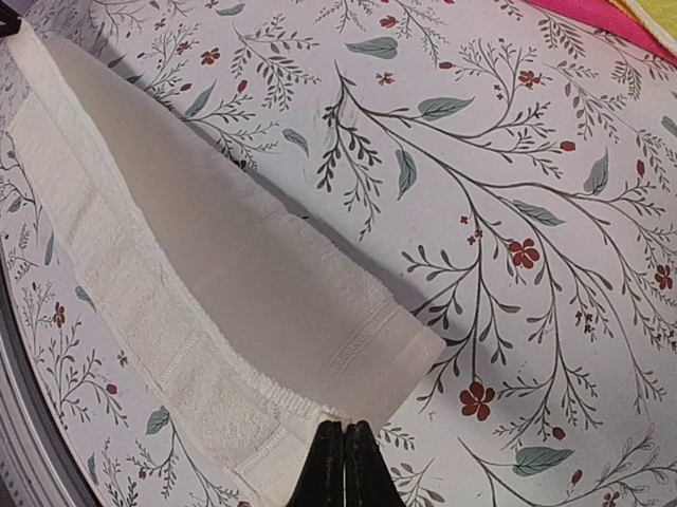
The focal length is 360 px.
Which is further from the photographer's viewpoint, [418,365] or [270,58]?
[270,58]

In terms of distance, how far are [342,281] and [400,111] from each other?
0.099m

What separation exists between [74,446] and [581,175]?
385 mm

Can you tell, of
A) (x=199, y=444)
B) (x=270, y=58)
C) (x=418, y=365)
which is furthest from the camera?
(x=270, y=58)

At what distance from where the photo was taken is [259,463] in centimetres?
16.5

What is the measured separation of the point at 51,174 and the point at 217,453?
0.265m

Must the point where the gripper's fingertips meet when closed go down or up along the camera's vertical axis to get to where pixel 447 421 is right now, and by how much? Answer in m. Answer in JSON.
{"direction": "down", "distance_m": 0.030}

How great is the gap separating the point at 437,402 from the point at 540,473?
0.232 ft

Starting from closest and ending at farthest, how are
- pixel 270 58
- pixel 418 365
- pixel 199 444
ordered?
pixel 418 365, pixel 199 444, pixel 270 58

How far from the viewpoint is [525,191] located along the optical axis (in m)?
0.167

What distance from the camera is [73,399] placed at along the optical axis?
0.202 metres

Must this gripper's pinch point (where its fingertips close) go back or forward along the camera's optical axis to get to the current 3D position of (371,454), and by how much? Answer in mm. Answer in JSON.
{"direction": "back", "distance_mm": 20}

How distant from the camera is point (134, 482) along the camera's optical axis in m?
0.181

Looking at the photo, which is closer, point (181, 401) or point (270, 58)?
point (181, 401)

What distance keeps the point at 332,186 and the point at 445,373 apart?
11.0cm

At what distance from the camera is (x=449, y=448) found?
15.2 centimetres

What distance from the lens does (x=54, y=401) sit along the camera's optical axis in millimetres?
206

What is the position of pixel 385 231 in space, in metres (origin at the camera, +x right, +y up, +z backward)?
(0.023, 0.010, -0.178)

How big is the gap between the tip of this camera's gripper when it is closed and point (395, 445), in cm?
8.2

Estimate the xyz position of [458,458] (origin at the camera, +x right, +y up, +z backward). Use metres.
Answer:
(0.058, -0.102, -0.150)

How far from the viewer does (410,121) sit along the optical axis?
0.186 m

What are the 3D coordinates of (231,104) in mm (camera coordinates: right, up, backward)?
(-70, 95, -213)

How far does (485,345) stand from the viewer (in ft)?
0.520

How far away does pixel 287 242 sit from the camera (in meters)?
0.180

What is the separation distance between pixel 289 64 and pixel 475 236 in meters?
0.155

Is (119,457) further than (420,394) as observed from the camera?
Yes

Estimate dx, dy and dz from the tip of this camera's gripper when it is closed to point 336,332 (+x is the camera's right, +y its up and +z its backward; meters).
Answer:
(-0.003, 0.016, -0.068)
